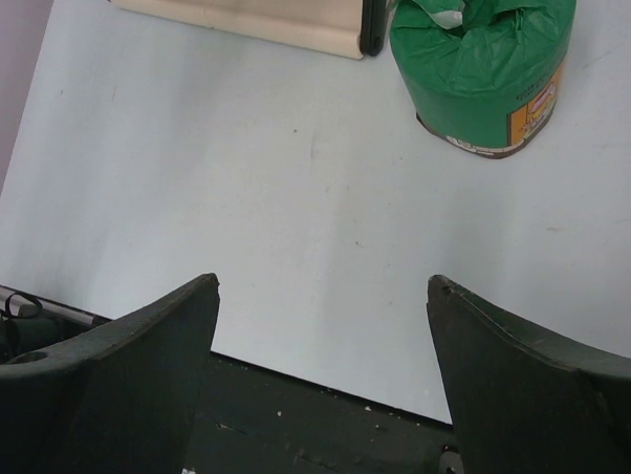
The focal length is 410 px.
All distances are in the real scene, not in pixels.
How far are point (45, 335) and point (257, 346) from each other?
30.1cm

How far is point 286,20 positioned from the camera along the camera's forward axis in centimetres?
43.6

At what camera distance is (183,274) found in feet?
1.560

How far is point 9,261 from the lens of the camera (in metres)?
0.656

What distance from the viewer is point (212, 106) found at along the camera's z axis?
1.649ft

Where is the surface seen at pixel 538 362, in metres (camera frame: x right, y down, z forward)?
(0.040, 0.023, 0.072)

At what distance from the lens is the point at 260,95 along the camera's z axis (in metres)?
0.470

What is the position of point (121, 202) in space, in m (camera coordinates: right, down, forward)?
(-0.260, -0.046, 0.551)

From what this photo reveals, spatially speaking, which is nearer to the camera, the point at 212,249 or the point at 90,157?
the point at 212,249

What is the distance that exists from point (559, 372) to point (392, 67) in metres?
0.382

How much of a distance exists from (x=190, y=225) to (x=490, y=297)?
334mm

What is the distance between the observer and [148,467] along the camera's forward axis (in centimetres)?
9.2

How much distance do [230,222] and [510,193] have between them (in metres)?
0.284

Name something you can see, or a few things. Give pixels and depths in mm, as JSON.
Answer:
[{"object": "green-wrapped roll", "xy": [477, 68], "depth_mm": 242}, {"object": "black base rail", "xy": [299, 425], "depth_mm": 373}]

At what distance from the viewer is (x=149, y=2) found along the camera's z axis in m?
0.565

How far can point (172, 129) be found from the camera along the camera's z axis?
0.529 m

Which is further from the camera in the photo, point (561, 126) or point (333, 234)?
point (333, 234)

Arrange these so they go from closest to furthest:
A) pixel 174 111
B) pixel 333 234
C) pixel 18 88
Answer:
pixel 333 234
pixel 174 111
pixel 18 88
